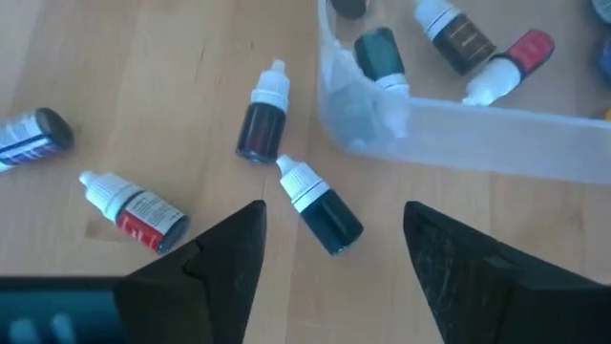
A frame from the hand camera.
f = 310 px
The small dark bottle located at x=265, y=113 — how wide is it in reality in millimetres? A rough figure will do. Digits only.
=> 17
Give the true size of the small dark bottle located at x=265, y=113 along its longest axis. Report lengths in millimetres. A rough figure will do. Digits only.
=> 50
